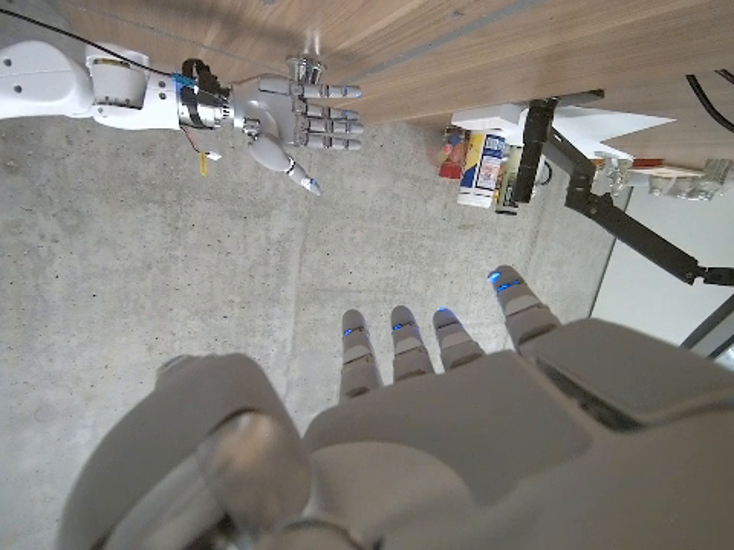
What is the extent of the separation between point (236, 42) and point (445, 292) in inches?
43.01

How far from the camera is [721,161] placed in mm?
1144

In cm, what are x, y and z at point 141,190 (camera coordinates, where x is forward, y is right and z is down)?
(80.2, -55.4, -19.0)

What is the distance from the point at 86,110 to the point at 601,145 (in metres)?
1.218

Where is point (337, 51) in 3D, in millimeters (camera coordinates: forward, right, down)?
(558, -50, -329)

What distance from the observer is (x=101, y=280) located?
31.42 inches

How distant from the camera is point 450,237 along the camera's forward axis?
1.363 meters

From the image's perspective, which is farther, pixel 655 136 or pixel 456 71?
pixel 655 136

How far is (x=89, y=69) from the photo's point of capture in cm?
41.0

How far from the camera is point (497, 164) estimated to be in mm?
1077

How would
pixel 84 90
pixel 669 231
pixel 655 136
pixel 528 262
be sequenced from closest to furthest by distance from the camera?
1. pixel 84 90
2. pixel 655 136
3. pixel 528 262
4. pixel 669 231

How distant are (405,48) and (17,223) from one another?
2.844 feet

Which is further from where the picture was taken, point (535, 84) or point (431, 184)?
point (431, 184)

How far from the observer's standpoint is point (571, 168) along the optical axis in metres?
0.800

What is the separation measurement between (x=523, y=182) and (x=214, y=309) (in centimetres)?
83.5

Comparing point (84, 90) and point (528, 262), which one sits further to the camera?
point (528, 262)

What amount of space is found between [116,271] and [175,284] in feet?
0.442

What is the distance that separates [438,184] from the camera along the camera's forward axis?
1270mm

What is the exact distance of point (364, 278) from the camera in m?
1.198

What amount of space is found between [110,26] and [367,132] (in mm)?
667

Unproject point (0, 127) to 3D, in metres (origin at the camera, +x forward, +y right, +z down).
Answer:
(0.657, -0.751, -0.277)

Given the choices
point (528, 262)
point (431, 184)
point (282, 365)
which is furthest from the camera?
point (528, 262)

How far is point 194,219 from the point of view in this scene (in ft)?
2.876
